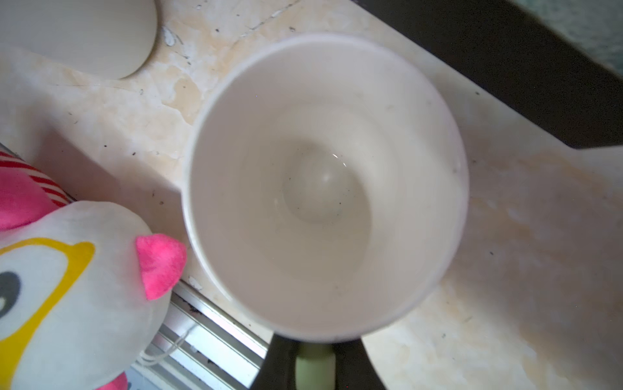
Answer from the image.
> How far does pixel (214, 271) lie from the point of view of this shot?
6.2 cm
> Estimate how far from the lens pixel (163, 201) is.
18.3 cm
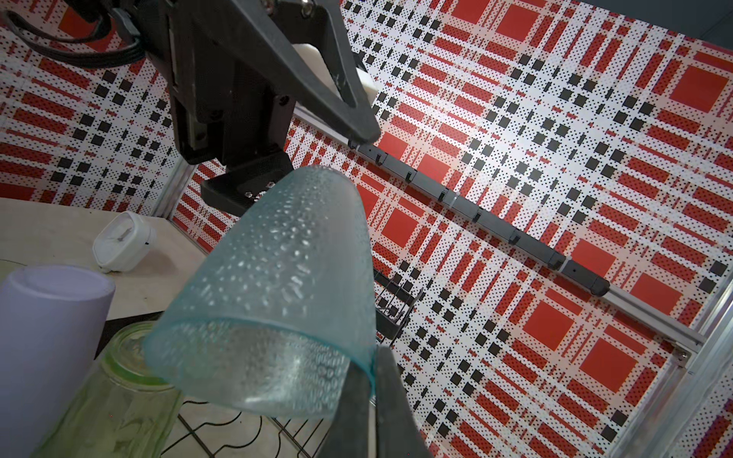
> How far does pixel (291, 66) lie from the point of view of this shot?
9.9 cm
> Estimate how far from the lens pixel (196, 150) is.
16.5 cm
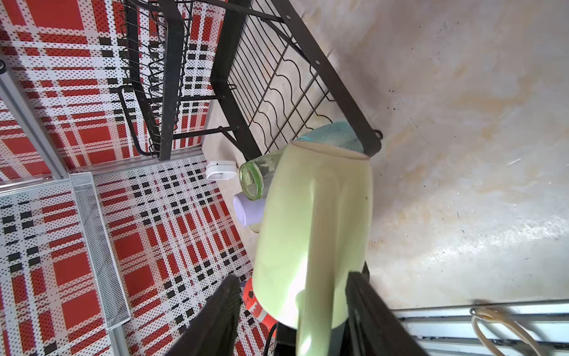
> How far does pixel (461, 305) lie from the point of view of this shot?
29.9 cm
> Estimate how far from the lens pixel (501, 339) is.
27.5 cm
